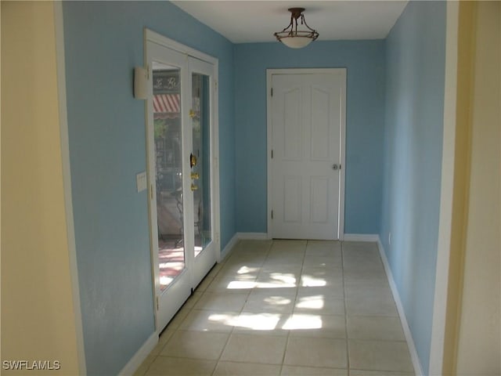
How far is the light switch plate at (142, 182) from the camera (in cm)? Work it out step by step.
Endpoints: (141, 172), (142, 191)
Real size ≈ 11.8 cm
Apparent size = sqrt((142 - 141)^2 + (191 - 172)^2) = 19 px
Focal length ≈ 480 px
Distance from the camera = focal length * real size / apparent size = 480 * 11.8 / 19 = 298.1 cm
